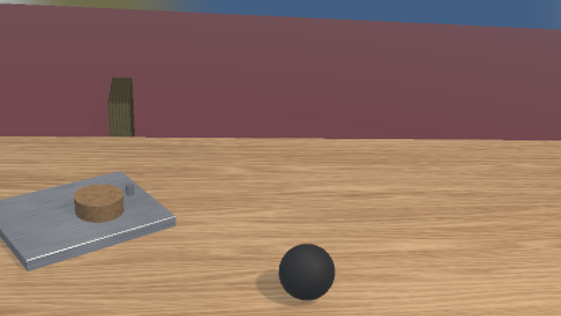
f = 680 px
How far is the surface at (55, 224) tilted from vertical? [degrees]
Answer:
roughly 90°
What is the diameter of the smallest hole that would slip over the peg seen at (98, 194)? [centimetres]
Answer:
roughly 3.7 cm
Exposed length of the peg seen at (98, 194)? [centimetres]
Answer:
roughly 1.4 cm
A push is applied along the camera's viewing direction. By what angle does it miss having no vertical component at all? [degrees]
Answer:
roughly 25°
